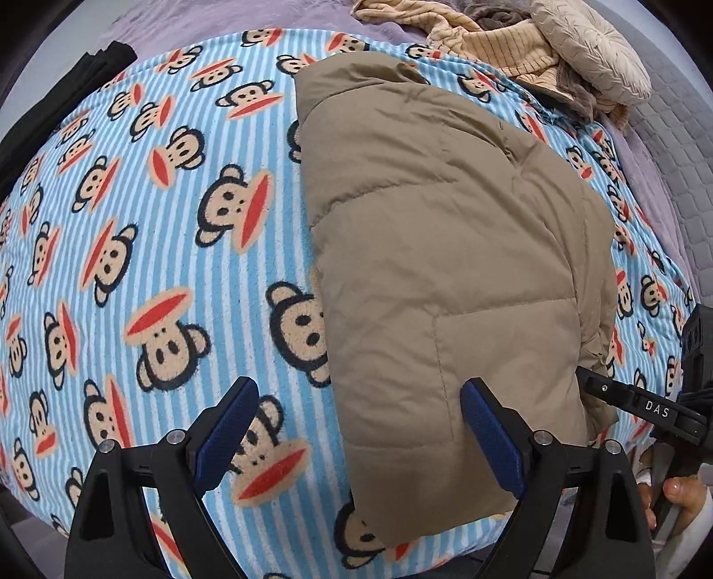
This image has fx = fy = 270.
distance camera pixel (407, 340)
Close to 12 centimeters.
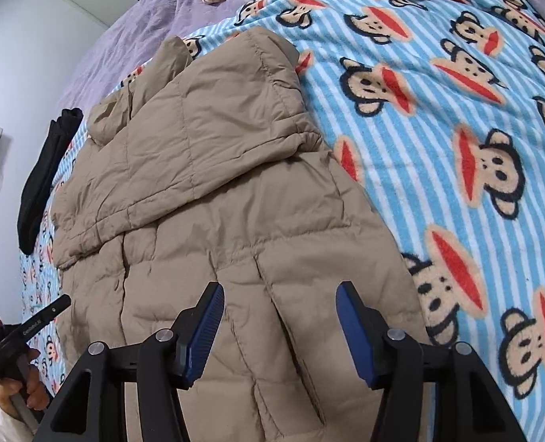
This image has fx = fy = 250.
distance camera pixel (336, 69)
Close to 21 centimeters.
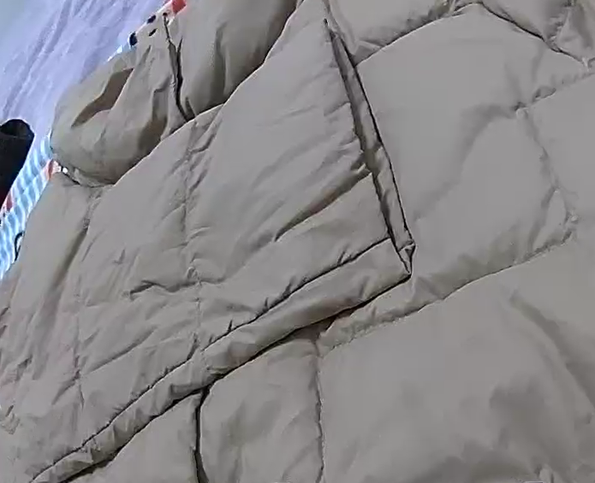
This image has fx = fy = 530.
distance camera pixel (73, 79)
Close to 58 centimeters.
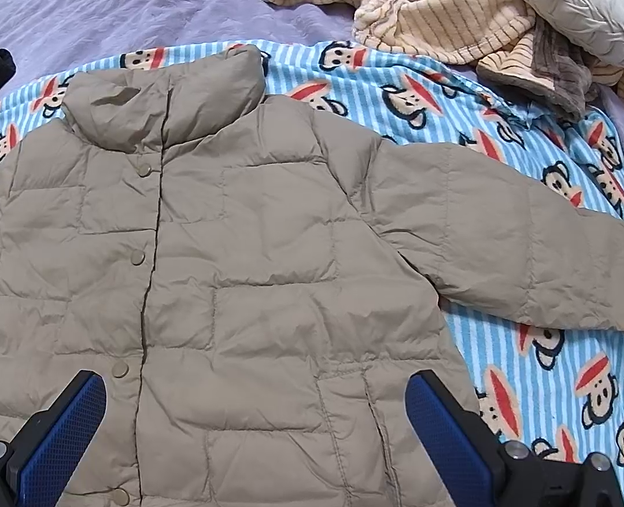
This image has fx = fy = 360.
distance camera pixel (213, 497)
Close to 20 centimeters.
